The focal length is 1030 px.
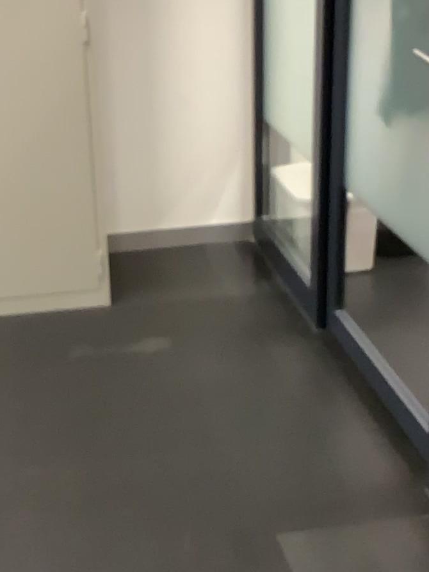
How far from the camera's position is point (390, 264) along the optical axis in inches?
146

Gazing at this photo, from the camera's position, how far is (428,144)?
2.44m

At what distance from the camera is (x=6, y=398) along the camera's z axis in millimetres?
2927

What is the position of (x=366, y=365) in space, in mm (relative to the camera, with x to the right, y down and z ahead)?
(443, 231, 3032)

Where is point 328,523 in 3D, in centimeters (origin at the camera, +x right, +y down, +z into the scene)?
(26, 54, 239)

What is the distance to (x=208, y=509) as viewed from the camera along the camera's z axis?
2.45m

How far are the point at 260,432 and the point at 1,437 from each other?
0.69 meters

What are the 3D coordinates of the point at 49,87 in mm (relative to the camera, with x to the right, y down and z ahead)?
(-522, -631, 3229)

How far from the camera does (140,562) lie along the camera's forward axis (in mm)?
2264

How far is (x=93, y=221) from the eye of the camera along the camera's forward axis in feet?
11.3

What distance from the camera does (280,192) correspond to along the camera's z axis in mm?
4006

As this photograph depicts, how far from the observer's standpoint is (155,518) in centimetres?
241

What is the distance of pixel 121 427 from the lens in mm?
2783
